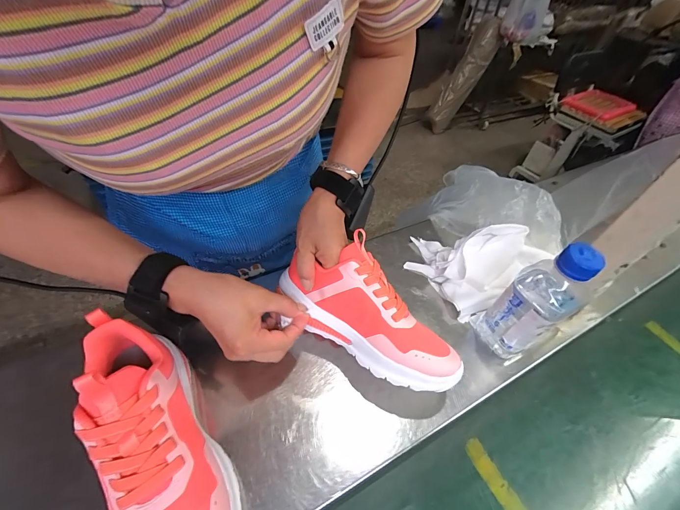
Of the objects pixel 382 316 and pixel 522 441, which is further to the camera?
pixel 522 441

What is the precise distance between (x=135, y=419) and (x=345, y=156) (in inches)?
11.63

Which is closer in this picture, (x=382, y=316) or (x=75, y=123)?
(x=75, y=123)

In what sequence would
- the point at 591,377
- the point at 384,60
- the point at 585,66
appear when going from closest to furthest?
the point at 384,60 → the point at 591,377 → the point at 585,66

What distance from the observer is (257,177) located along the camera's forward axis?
322mm

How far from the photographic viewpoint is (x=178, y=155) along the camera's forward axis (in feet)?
0.70

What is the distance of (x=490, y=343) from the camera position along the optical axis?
372mm

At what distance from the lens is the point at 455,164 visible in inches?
83.33

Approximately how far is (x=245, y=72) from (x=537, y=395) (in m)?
0.44

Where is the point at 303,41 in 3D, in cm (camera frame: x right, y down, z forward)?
(-2.4, -14.2, 20.3)

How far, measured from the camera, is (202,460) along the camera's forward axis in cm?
24.1

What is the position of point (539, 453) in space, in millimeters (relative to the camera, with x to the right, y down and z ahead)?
(215, 214, 328)

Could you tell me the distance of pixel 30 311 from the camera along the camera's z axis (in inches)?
41.31

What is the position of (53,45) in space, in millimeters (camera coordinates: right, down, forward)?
(-148, -108, 157)

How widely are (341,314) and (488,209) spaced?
0.974 ft

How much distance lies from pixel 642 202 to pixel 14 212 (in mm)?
564

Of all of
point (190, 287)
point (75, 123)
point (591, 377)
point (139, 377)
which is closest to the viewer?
point (75, 123)

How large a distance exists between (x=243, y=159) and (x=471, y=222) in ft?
1.25

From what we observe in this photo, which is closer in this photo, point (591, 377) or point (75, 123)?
point (75, 123)

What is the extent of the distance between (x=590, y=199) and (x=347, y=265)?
37.0 centimetres

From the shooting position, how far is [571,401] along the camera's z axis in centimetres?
35.8

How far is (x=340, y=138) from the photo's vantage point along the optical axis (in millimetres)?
338

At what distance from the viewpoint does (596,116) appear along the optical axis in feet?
4.60
